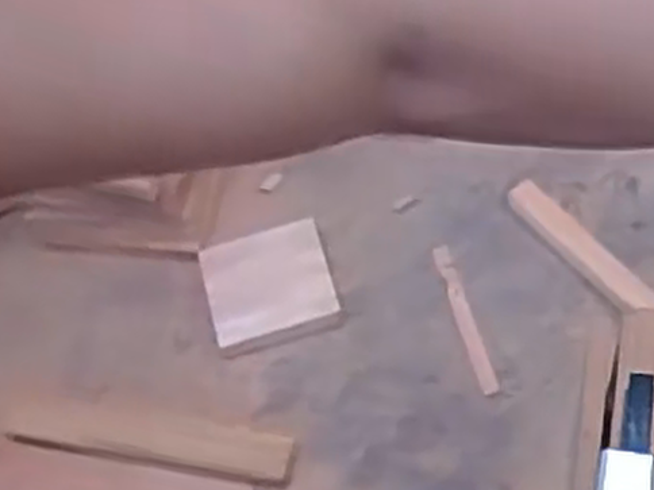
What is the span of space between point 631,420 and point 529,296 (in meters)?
0.96

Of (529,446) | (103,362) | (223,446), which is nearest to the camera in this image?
(529,446)

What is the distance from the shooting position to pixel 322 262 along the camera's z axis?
5.116 feet

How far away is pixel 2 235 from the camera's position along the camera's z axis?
1725 millimetres

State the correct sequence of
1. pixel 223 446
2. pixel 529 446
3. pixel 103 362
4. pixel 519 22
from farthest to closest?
pixel 103 362 > pixel 223 446 > pixel 529 446 > pixel 519 22

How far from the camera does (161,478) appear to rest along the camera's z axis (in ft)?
4.87

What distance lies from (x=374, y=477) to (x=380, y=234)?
37.9 cm

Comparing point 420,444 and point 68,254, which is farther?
point 68,254

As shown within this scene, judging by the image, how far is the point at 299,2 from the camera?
0.35m

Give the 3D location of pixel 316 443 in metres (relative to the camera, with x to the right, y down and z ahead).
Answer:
(-0.013, 0.267, 1.446)

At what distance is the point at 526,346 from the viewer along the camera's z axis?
143.0 centimetres

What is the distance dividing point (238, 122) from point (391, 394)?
1.14 meters

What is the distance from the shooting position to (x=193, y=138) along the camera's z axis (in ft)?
1.13

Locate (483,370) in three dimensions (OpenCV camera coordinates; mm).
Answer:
(210, 169, 1433)

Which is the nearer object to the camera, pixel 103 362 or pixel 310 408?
pixel 310 408

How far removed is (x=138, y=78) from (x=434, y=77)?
0.343ft

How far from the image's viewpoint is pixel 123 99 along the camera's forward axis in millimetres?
327

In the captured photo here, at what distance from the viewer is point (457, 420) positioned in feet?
4.60

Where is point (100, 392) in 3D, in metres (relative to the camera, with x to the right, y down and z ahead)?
(-0.320, 0.210, 1.563)

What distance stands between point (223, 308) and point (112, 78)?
1260mm

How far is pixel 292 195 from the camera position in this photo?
166.1cm

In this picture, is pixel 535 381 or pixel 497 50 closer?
pixel 497 50

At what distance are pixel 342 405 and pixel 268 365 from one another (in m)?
0.12
